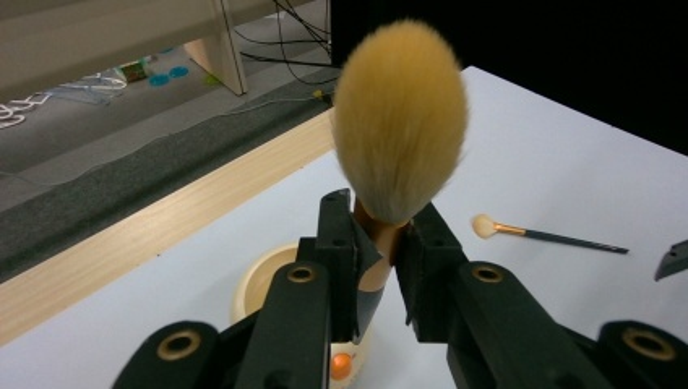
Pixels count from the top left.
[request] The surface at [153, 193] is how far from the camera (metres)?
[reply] 1.4m
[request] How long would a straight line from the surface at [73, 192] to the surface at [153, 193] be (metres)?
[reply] 0.3m
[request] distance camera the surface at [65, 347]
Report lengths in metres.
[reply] 0.3m
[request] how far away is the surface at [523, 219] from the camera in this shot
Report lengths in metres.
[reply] 0.4m
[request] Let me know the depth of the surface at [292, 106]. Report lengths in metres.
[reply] 1.7m
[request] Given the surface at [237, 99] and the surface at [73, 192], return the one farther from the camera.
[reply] the surface at [237, 99]
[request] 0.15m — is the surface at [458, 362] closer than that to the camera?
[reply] yep
